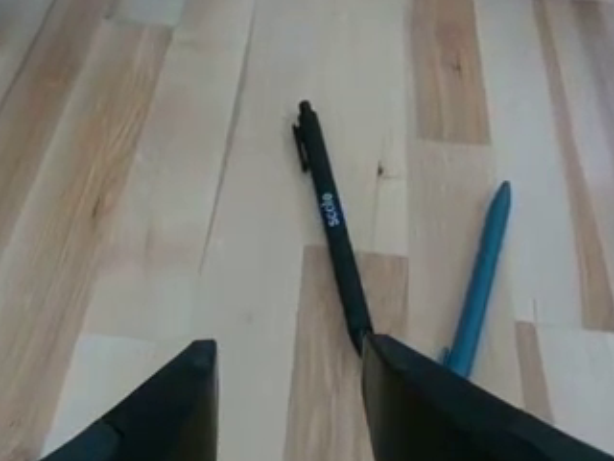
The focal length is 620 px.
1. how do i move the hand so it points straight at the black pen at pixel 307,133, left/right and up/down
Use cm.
2.8 cm right and 0.6 cm up.
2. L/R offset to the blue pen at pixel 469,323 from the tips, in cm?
Maybe 8.7 cm right.
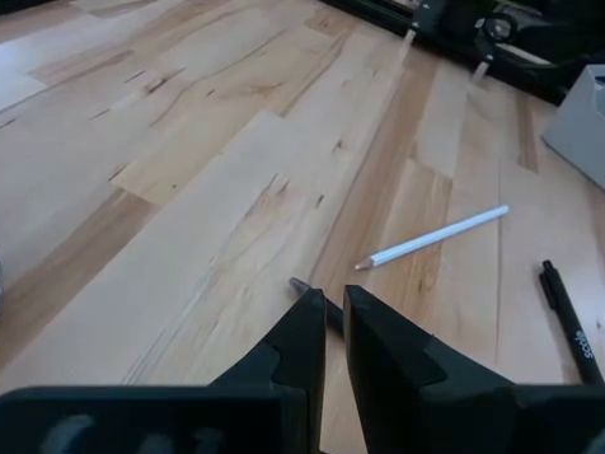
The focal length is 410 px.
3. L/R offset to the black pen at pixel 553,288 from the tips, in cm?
Maybe 17.5 cm right.
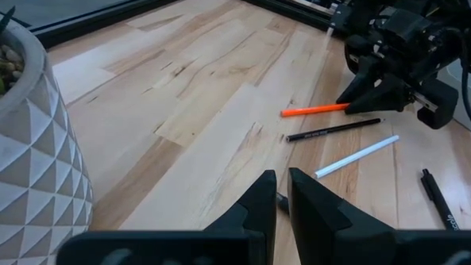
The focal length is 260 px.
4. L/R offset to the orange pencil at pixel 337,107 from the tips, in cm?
Maybe 10.5 cm right.
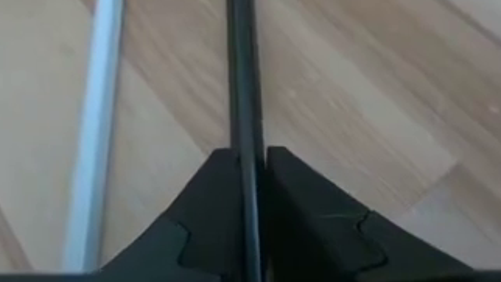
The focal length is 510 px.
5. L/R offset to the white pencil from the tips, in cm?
Maybe 3.5 cm left.
